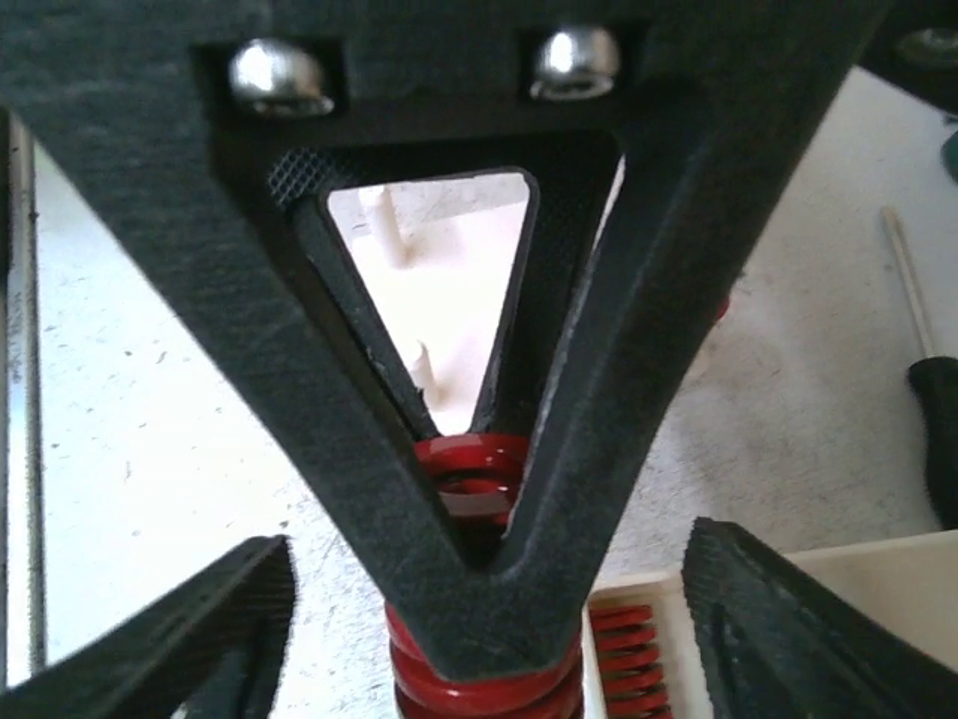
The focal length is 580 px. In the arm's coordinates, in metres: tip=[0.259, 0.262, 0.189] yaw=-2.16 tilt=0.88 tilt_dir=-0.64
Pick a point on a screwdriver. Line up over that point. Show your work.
Screwdriver: pixel (936, 435)
Spot straight below the gripper: (480, 557)
Error right in the image ≈ 0.218 m
Error up in the image ≈ 0.065 m
Image right, in the arm's axes = (cos(yaw), sin(yaw)) = (cos(-2.16), sin(-2.16)) = (-0.556, -0.831)
Image up, in the arm's axes = (-sin(yaw), cos(yaw)) = (0.831, -0.556)
Move = error right × image right + error up × image up = 0.218 × (-0.556, -0.831) + 0.065 × (0.831, -0.556) = (-0.067, -0.217) m
New position = tip + move = (0.259, 0.262) + (-0.067, -0.217) = (0.192, 0.045) m
Distance to move = √((-0.067)² + (-0.217)²) = 0.227 m
Lined up before moving (within 0.02 m)? 0.227 ≥ 0.02, so no
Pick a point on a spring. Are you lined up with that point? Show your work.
Spring: pixel (479, 697)
Spot straight below the gripper: (480, 557)
Error right in the image ≈ -0.001 m
Error up in the image ≈ -0.019 m
Image right, in the arm's axes = (cos(yaw), sin(yaw)) = (cos(-2.16), sin(-2.16)) = (-0.556, -0.831)
Image up, in the arm's axes = (-sin(yaw), cos(yaw)) = (0.831, -0.556)
Move = error right × image right + error up × image up = -0.001 × (-0.556, -0.831) + (-0.019) × (0.831, -0.556) = (-0.015, 0.011) m
New position = tip + move = (0.259, 0.262) + (-0.015, 0.011) = (0.244, 0.273) m
Distance to move = √((-0.015)² + 0.011²) = 0.019 m
Lined up (within 0.02 m)? 0.019 < 0.02, so yes
